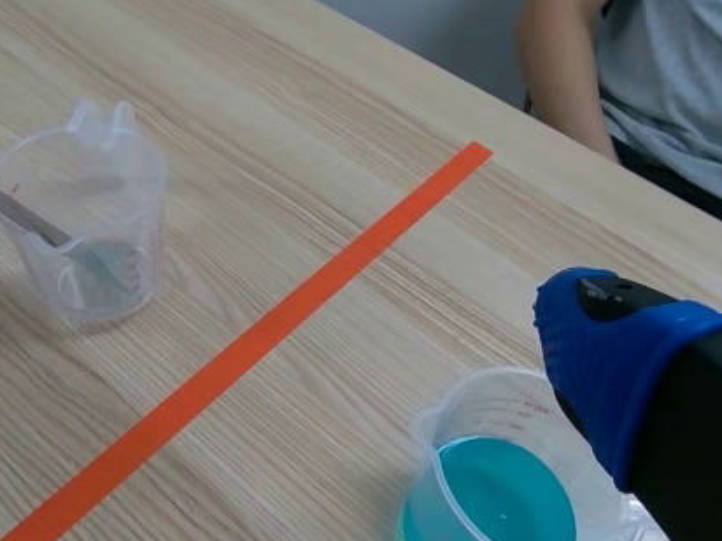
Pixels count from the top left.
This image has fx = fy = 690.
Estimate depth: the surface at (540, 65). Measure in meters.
Approx. 0.765 meters.
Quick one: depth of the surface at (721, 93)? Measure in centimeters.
Approx. 72.6 centimeters.
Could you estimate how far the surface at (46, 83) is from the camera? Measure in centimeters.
Approx. 52.7 centimeters.
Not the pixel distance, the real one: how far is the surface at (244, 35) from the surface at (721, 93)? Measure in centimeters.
Approx. 49.1 centimeters.
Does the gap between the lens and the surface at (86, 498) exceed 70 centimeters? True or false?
False.
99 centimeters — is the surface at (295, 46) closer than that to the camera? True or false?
True.
